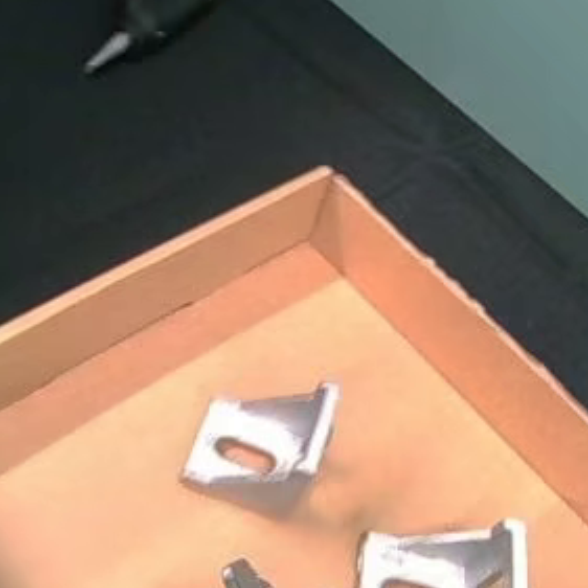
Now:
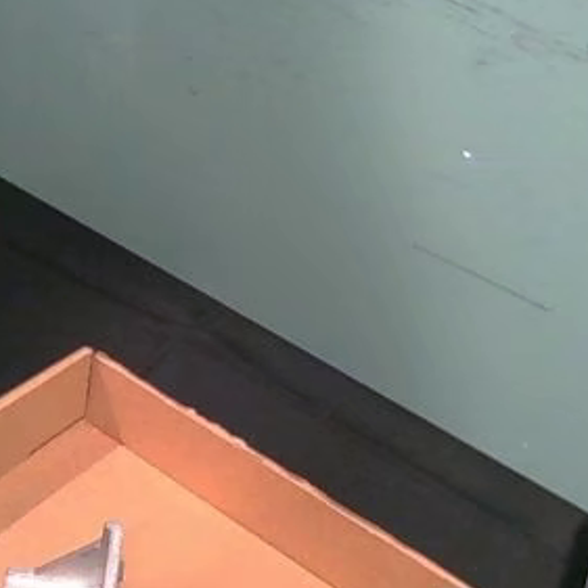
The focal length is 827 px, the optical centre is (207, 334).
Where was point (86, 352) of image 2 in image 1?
[325, 173]
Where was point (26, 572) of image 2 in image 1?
[231, 403]
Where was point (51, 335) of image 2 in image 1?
[286, 139]
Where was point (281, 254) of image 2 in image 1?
[552, 62]
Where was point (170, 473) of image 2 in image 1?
[391, 319]
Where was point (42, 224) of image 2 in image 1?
[295, 3]
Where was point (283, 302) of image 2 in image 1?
[540, 119]
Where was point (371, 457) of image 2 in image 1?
out of view
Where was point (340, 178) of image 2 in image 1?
out of view
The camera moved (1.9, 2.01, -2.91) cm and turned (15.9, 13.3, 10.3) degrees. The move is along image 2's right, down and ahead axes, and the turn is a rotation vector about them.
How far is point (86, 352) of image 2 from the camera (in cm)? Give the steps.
Match in image 1: (325, 173)
Lens distortion: small
Without the rotation = (325, 173) rotated by (-15.9, -13.3, -10.3) degrees = (122, 404)
Parallax in y = 404 − 352 = 52 px
Pixels from centre = 404 − 334 = 70 px
Depth = (focal length × move down − pixels from centre × move ahead) / parallax = (827 × 2.01 − 70 × (-2.91)) / 52 = (1662.27 − (-203.7)) / 52 = 1865.97 / 52 = 35.9 cm
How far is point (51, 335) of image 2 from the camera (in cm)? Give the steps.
Match in image 1: (286, 139)
Lens distortion: small
Without the rotation = (286, 139) rotated by (-15.9, -13.3, -10.3) degrees = (78, 378)
Parallax in y = 378 − 335 = 43 px
Pixels from centre = 378 − 334 = 44 px
Depth = (focal length × move down − pixels from centre × move ahead) / parallax = (827 × 2.01 − 44 × (-2.91)) / 43 = (1662.27 − (-128.04)) / 43 = 1790.31 / 43 = 41.6 cm
